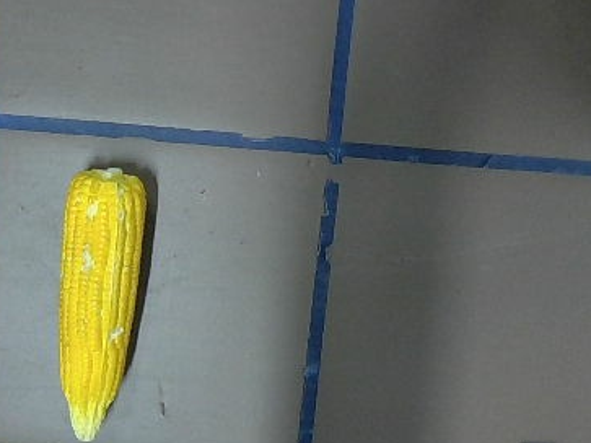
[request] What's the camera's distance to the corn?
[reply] roughly 45.6 centimetres
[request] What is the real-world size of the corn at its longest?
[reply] roughly 17.8 centimetres
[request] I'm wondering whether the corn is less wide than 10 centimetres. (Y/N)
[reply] Y
